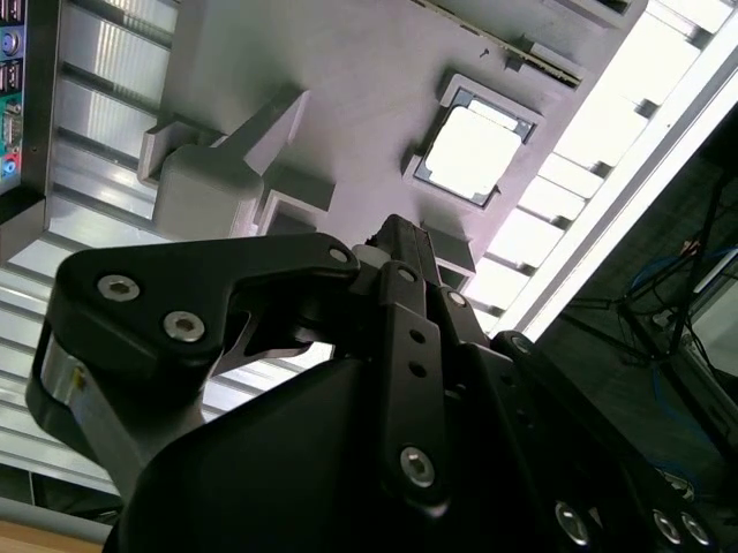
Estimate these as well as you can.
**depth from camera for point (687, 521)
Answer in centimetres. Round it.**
8 cm

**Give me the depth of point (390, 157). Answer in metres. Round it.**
0.27 m

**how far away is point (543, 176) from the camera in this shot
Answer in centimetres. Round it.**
28 cm

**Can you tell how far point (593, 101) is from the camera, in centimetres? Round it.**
26 cm

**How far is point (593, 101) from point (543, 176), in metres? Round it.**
0.05 m

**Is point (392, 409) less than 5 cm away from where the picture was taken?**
no

